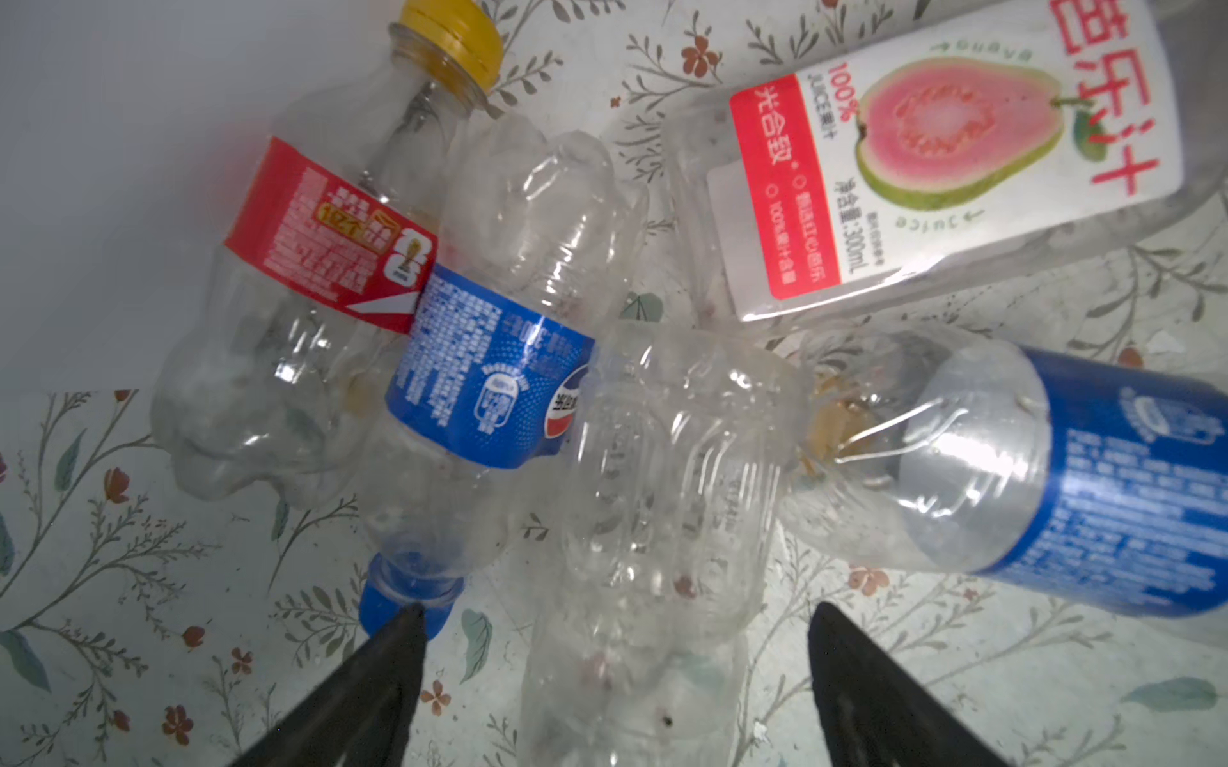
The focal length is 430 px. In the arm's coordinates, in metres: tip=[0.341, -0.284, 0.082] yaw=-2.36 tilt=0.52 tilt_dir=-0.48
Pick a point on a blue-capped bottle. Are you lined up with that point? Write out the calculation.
Blue-capped bottle: at (543, 225)
Where the gripper would land: (618, 611)
Gap right in the picture ~ -0.018 m
Gap up in the picture ~ 0.090 m
Picture right, in the arm's axes = (cos(yaw), sin(yaw)) = (cos(-2.36), sin(-2.36)) = (-0.710, -0.704)
Picture up, in the arm's axes = (-sin(yaw), cos(yaw)) = (0.704, -0.710)
Move = gap right * picture right + gap up * picture up = -0.018 * (-0.710, -0.704) + 0.090 * (0.704, -0.710) = (0.076, -0.051) m
New position = tip + move = (0.341, -0.284) + (0.076, -0.051) = (0.417, -0.335) m
Distance to move = sqrt(0.076**2 + (-0.051)**2) = 0.092 m
Lined up (within 0.02 m)? 0.092 >= 0.02, so no
